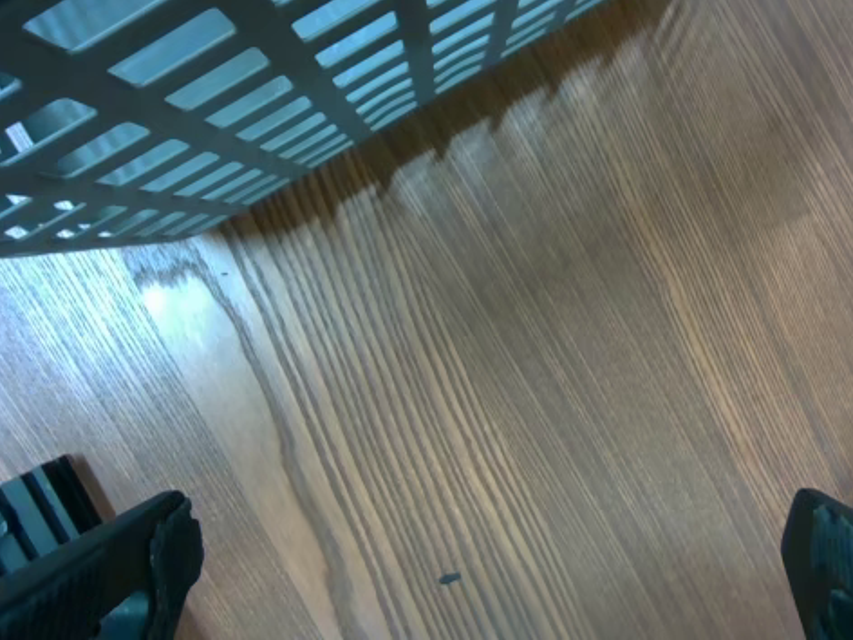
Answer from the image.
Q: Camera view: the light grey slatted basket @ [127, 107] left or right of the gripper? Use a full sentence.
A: Horizontally, the light grey slatted basket is offset from the gripper to the left.
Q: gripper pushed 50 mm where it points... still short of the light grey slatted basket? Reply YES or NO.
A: YES
